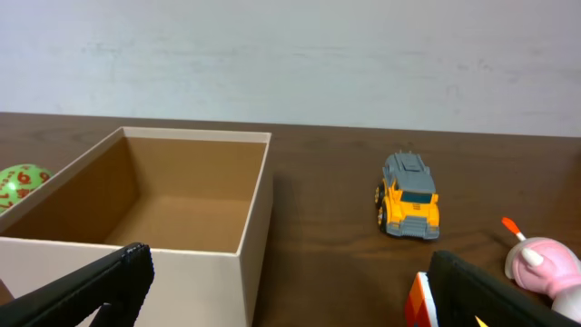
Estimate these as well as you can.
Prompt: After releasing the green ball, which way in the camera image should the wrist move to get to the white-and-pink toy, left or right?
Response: right

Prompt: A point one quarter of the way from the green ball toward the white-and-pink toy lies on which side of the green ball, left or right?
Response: right

